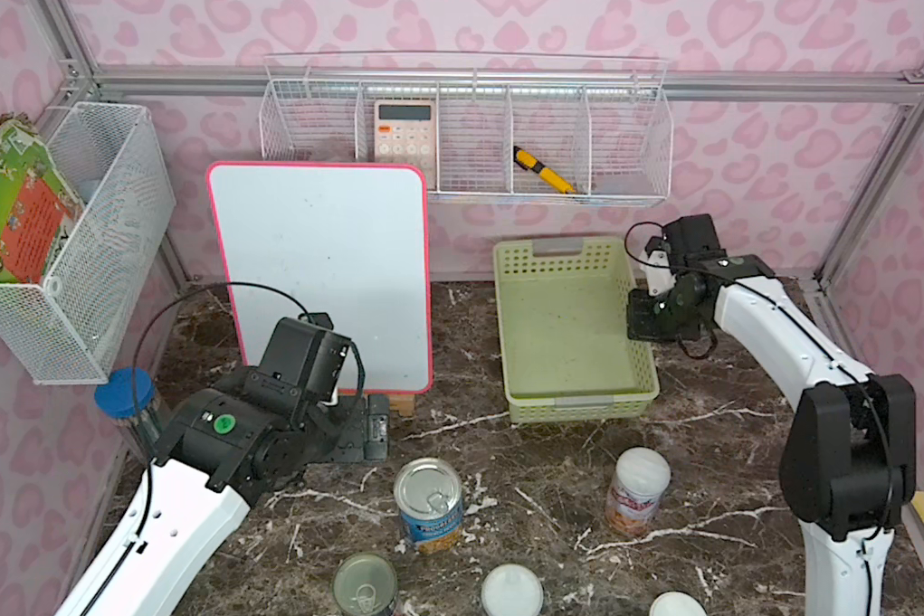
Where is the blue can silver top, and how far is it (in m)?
(432, 520), 0.826 m
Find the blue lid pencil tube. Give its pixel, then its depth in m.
(119, 397), 0.832 m
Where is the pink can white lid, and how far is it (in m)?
(642, 473), 0.849 m
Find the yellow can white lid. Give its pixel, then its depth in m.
(512, 595), 0.738 m
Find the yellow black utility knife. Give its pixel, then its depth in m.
(529, 161), 1.004 m
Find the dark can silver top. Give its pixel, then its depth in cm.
(363, 584), 77.7 cm
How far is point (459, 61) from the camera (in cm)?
96.9
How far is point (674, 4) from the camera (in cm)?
90.8
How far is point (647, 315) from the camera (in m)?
0.915
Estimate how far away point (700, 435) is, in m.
1.021
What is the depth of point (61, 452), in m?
0.934
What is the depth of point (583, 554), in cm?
90.4
